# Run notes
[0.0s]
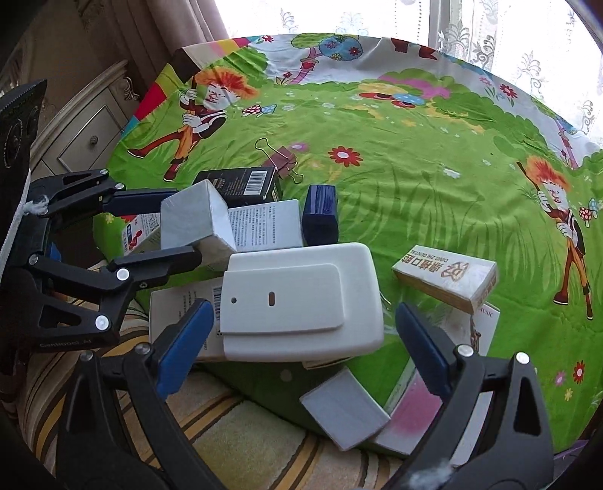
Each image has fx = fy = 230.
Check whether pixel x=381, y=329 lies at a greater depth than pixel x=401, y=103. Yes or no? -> No.
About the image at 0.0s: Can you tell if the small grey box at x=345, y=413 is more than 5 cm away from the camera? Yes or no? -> Yes.
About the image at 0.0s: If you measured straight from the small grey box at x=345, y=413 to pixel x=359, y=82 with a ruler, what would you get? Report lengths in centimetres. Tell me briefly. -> 47.5 cm
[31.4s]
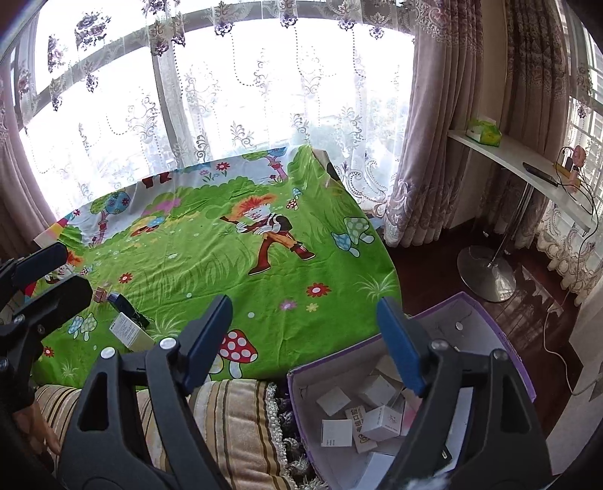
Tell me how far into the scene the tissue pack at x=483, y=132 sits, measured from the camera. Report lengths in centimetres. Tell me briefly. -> Roughly 61.4 cm.
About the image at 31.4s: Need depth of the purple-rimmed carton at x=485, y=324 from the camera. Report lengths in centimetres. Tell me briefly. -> 26.5 cm, roughly.
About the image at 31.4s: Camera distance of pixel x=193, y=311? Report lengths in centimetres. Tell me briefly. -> It's about 32.5 cm away.
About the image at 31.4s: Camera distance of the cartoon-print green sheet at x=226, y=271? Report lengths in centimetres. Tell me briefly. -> Approximately 39.2 cm.
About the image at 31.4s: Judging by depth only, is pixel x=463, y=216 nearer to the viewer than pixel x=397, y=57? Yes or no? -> No.
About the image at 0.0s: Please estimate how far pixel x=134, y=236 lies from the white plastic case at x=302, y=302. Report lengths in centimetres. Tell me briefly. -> About 18.5 cm apart.
